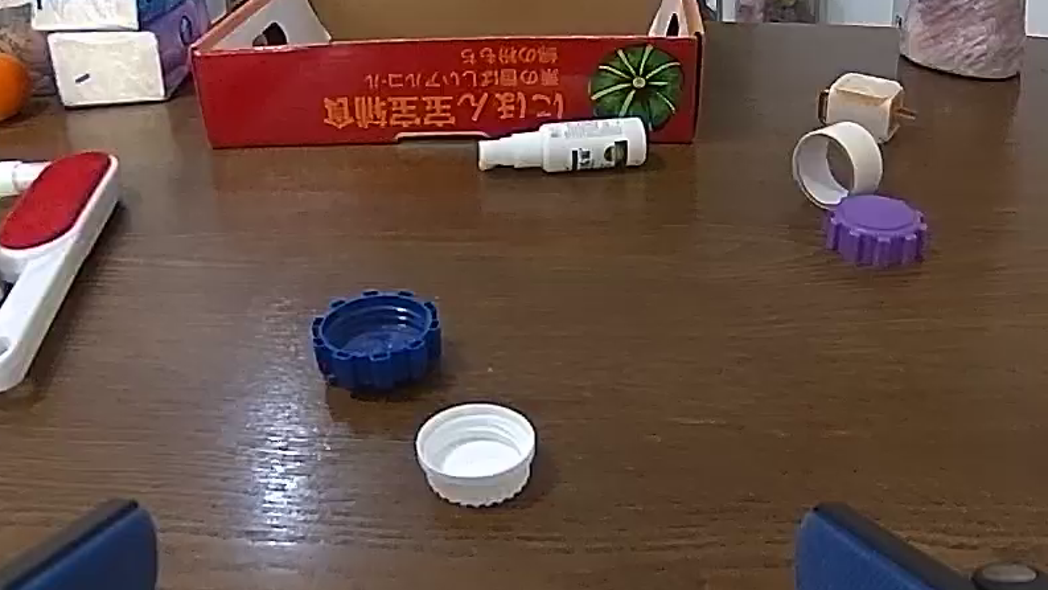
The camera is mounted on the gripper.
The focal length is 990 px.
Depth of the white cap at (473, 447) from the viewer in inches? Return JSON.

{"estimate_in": 13.9}

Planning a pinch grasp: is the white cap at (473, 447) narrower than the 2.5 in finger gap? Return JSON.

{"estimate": true}

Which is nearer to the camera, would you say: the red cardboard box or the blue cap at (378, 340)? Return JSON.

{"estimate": "blue cap"}

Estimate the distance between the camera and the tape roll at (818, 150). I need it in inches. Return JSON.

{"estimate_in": 21.1}

